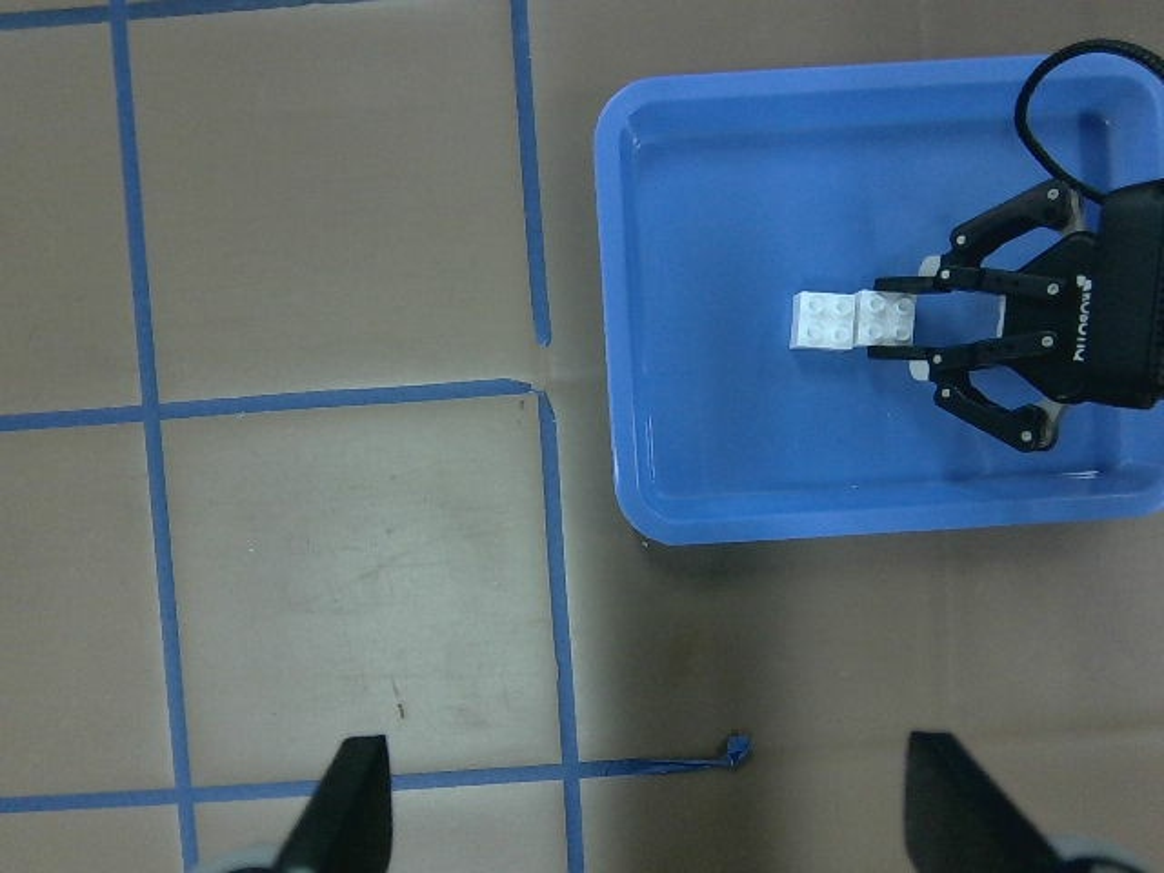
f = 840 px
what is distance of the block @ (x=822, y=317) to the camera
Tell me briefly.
The block @ (x=822, y=317) sits about 48.8 cm away.

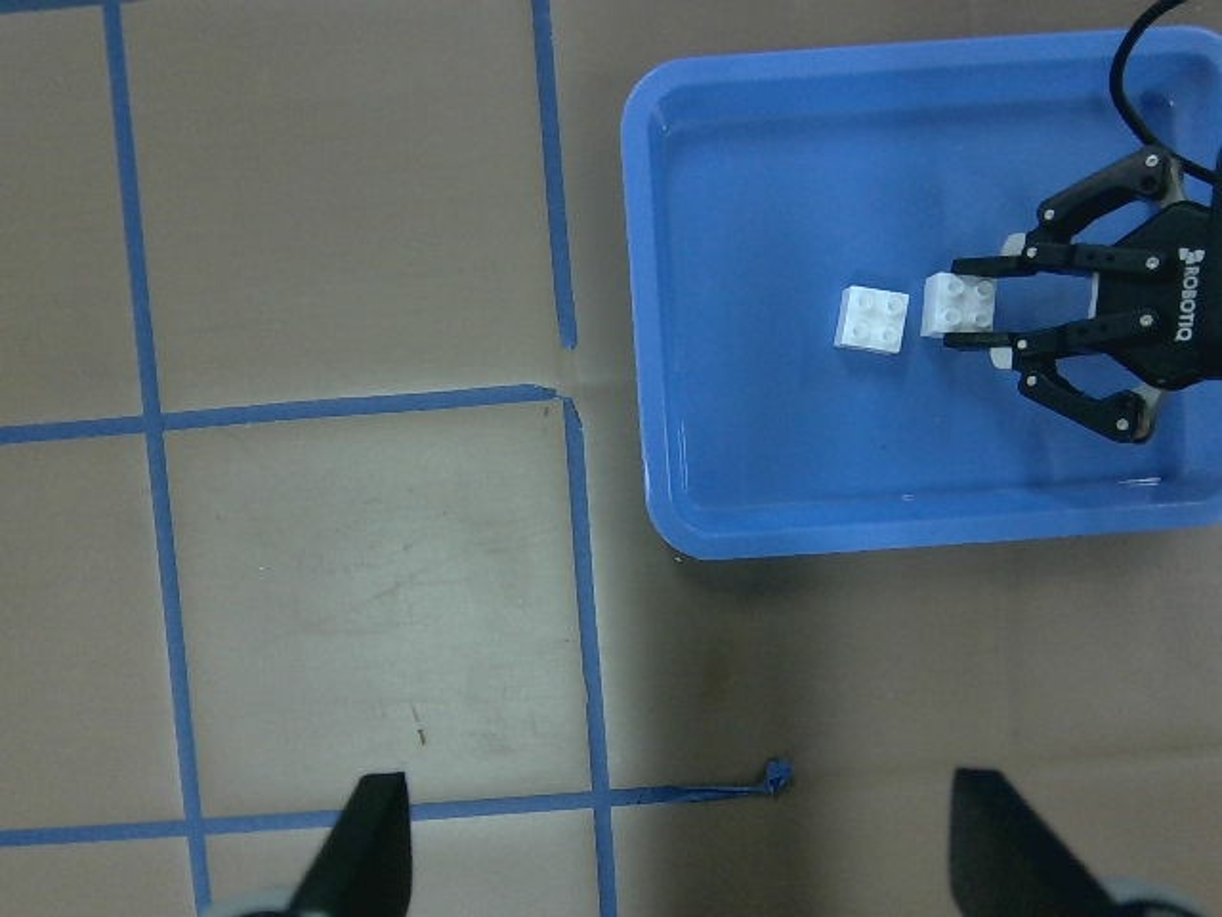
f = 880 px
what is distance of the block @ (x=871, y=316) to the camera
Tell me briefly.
The block @ (x=871, y=316) sits about 47.9 cm away.

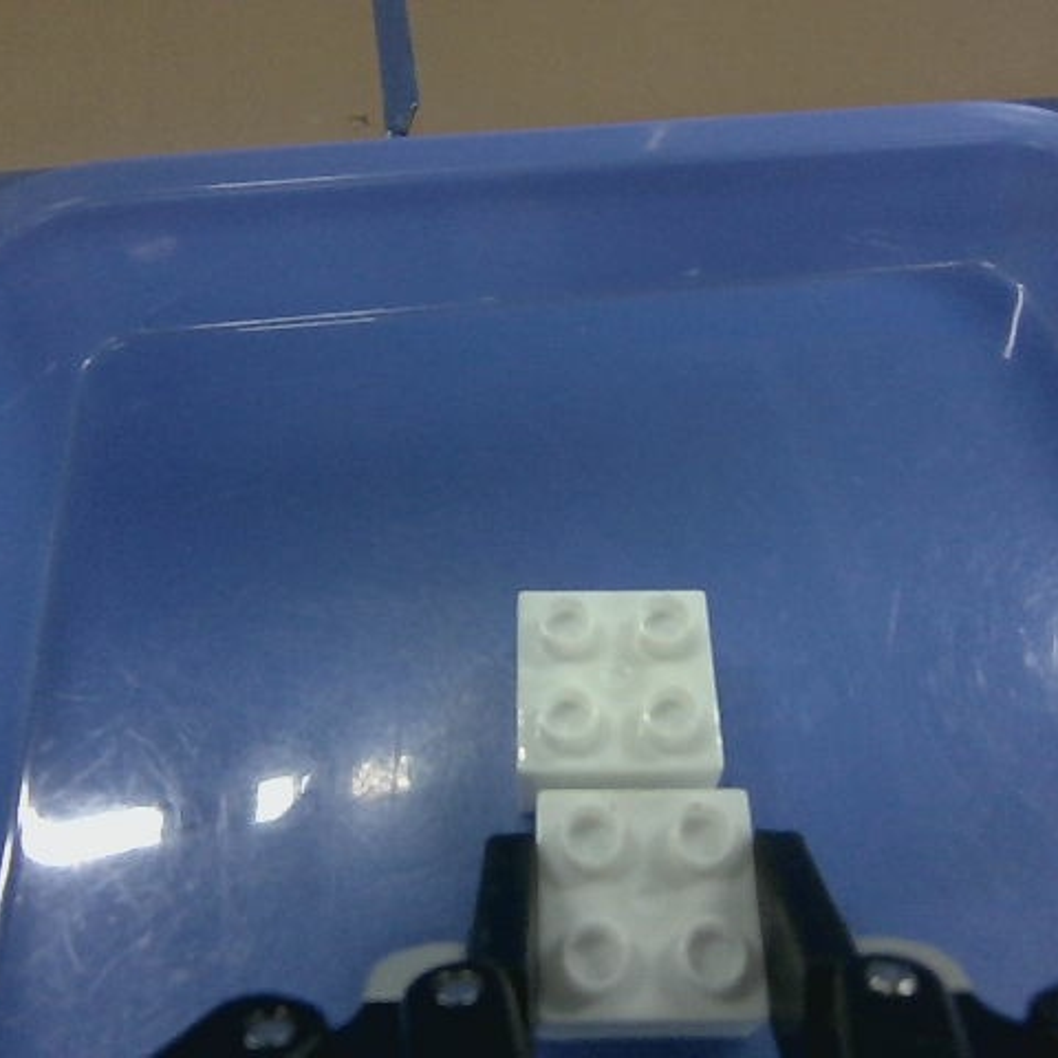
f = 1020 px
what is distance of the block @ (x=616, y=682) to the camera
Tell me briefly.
The block @ (x=616, y=682) sits about 16.2 cm away.

